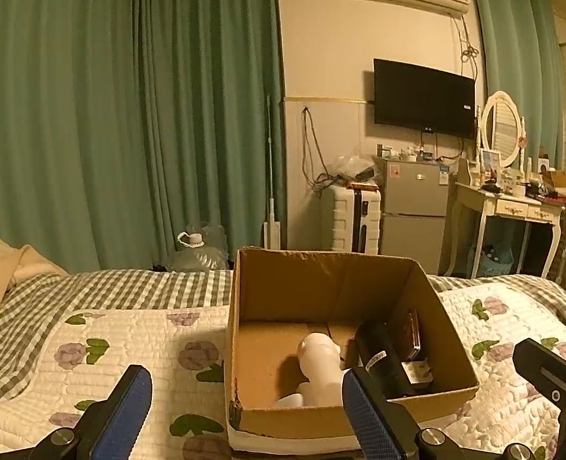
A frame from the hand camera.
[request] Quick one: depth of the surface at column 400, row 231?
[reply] 1.80 metres
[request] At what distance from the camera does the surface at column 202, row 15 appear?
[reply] 1.88 metres
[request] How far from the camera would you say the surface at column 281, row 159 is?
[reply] 2.13 metres
